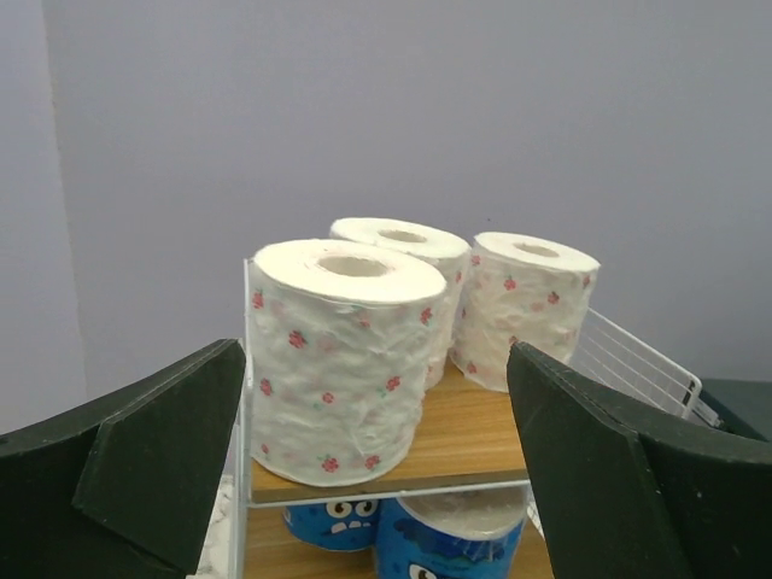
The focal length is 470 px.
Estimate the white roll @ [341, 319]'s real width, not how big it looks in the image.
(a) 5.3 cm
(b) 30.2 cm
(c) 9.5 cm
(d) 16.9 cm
(c)
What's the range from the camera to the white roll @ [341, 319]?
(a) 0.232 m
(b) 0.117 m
(a)
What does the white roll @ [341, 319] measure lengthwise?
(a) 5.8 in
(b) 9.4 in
(a)
